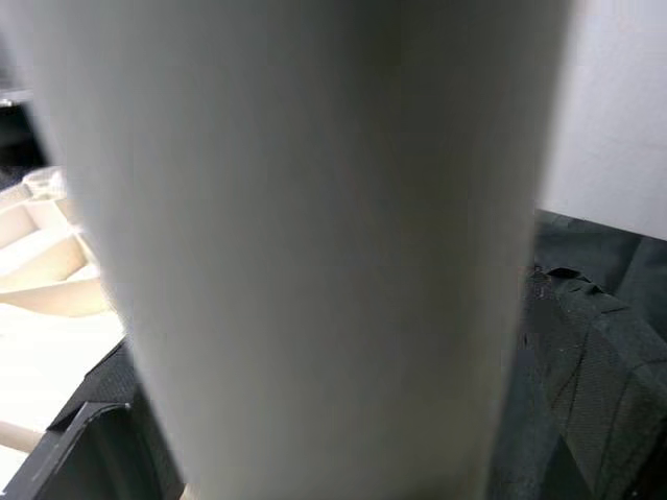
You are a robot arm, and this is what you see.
Question: How much distance separates the camera from point (448, 116)?
Answer: 4.8 centimeters

Question: How far back from the lens is point (610, 328)?
Answer: 6.9 centimeters

Question: the depth at point (113, 385)?
Answer: 6.6 centimeters

Question: Do you think point (485, 132) or point (162, 73) is closer to the camera?
Answer: point (162, 73)

Question: Find the distance between point (573, 355) and the camera.
Answer: 7.5 centimeters

Question: What's the depth of point (606, 409) in this frame?
Answer: 6.7 centimeters

